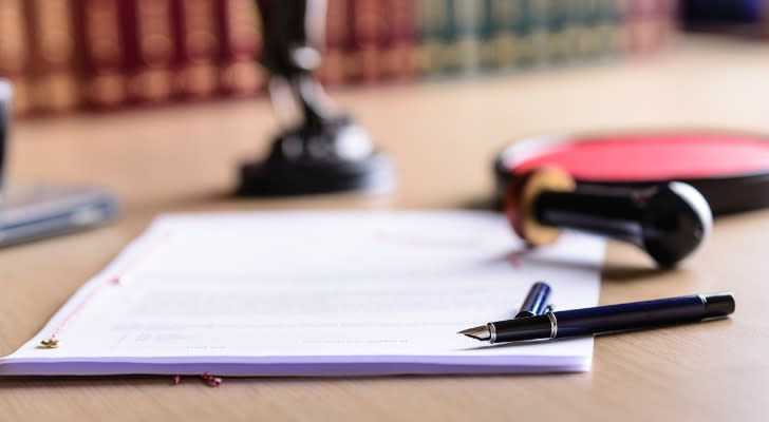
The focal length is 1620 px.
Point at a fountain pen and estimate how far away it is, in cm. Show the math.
Pixel: (606, 319)
Endpoints: (461, 333), (733, 304)
Size in pixels = √((733 − 461)² + (333 − 304)²) = 274 px
Actual size ≈ 11.0 cm
Depth = focal length × actual size / size in pixels = 1620 × 11.0 / 274 = 65.0 cm
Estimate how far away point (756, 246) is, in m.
0.784
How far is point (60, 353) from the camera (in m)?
0.643
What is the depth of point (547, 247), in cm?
79.4
